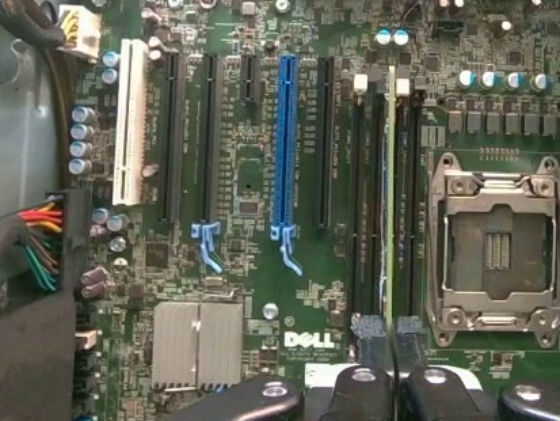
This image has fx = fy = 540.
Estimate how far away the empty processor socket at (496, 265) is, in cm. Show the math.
Physical size ~ 8.3 cm
Edge pixels: (496, 173), (496, 330)
Apparent size = 330 - 173 = 157 px
Depth = focal length * physical size / apparent size = 540 * 8.3 / 157 = 28.5 cm
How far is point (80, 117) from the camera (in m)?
0.280
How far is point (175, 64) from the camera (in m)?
0.283
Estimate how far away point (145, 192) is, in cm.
28.4
